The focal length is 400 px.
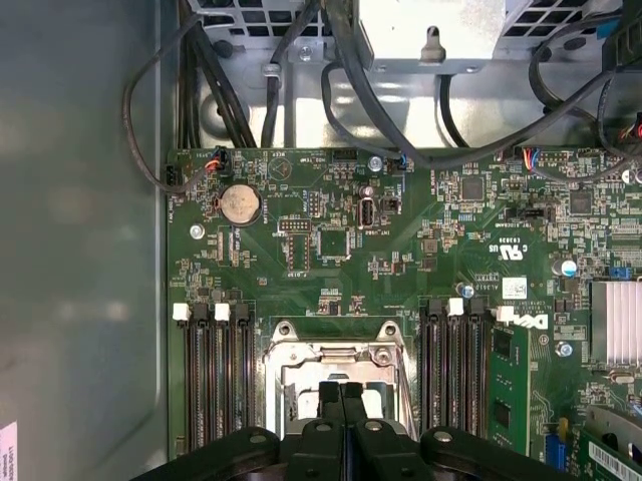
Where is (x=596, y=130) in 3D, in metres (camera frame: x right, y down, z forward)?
(0.145, -0.060, 0.206)

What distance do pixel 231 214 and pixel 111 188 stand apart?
0.059 m

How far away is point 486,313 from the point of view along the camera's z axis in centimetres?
20.2

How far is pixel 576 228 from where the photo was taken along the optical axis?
21.0cm

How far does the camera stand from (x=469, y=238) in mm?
211

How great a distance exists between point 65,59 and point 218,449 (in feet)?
0.434

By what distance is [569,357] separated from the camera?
21.0cm

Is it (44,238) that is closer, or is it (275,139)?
(44,238)

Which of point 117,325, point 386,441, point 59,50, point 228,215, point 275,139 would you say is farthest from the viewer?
point 275,139

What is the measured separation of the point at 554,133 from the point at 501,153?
41 mm

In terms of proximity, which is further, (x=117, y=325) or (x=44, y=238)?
(x=117, y=325)

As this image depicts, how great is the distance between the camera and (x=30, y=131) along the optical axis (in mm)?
116

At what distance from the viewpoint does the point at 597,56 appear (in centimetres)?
22.6

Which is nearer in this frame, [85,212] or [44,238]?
[44,238]

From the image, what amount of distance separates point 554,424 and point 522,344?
0.222ft

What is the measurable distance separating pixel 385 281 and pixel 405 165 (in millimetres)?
60

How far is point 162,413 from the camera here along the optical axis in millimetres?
207

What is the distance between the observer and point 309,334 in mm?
211

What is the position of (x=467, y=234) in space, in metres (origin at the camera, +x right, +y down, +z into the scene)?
(0.079, -0.005, 0.211)

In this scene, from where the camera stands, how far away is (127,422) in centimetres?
17.3

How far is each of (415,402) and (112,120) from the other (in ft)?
0.646

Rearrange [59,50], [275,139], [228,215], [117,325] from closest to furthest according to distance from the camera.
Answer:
[59,50] → [117,325] → [228,215] → [275,139]

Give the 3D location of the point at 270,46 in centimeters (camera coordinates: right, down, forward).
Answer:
(-2.7, -11.3, 22.5)
